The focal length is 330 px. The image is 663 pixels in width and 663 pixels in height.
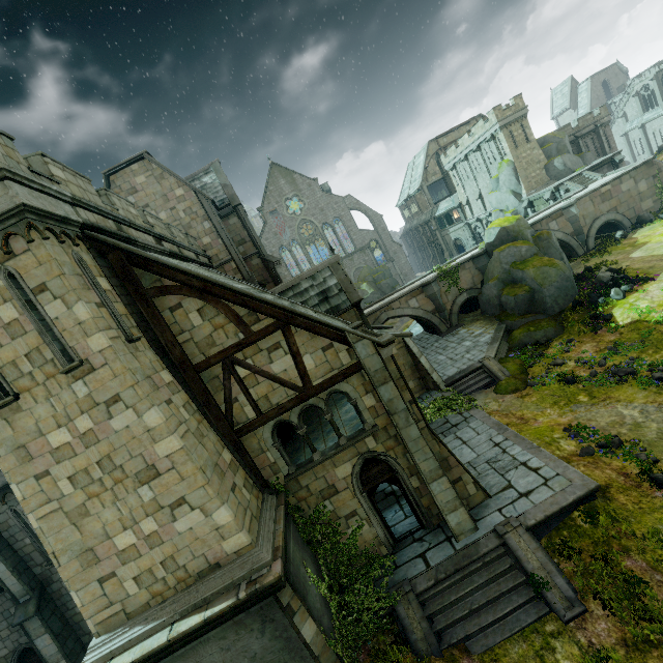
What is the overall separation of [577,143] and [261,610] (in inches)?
2238

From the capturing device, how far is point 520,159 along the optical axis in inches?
1555

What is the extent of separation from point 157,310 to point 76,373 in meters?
2.73

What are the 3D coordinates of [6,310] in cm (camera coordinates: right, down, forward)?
(-719, -47, 734)

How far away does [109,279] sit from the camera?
9.17 meters

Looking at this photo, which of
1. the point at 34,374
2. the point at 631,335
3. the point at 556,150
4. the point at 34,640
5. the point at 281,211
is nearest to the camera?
the point at 34,374

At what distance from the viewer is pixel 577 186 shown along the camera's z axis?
34219 mm

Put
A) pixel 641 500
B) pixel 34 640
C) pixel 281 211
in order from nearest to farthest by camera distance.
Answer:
pixel 641 500 < pixel 34 640 < pixel 281 211

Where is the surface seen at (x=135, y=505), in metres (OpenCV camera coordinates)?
(-4.70, 4.15, 7.93)

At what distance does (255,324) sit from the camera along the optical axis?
10164 millimetres

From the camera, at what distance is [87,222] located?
9.12 meters

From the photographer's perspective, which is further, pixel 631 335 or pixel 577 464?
pixel 631 335

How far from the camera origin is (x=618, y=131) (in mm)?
65188

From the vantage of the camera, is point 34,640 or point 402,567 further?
point 34,640

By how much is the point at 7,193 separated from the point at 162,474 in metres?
6.92

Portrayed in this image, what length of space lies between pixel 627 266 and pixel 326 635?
1111 inches

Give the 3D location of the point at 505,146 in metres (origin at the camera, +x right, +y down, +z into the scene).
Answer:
(20.76, -22.12, 39.66)

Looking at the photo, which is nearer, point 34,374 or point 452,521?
point 34,374

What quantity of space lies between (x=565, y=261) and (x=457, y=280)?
25.9 ft

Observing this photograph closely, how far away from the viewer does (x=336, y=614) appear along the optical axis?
1014cm

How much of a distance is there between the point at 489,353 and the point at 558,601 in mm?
14700

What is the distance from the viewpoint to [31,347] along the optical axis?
295 inches

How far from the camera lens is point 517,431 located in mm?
14891
